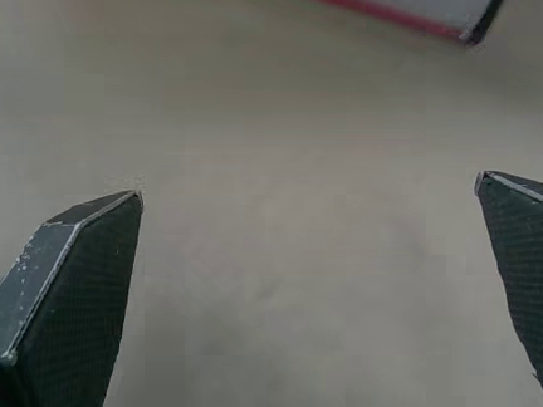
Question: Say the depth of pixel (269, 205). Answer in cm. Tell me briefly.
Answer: Approximately 13.0 centimetres.

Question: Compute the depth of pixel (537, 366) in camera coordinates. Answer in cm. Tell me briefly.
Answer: Somewhere near 8.2 centimetres.

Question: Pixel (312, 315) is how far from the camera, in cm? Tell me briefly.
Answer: Approximately 11.6 centimetres.

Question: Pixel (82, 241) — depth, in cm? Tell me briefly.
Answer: Roughly 7.3 centimetres from the viewpoint.

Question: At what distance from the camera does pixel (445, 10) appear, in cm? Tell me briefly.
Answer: The depth is 16.5 centimetres.

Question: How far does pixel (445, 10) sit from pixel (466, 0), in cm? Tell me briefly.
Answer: 0.7 centimetres or so.

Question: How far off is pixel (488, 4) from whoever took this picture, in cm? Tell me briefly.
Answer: Looks like 16.1 centimetres.

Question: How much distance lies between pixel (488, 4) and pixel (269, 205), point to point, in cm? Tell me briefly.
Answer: 10.3 centimetres

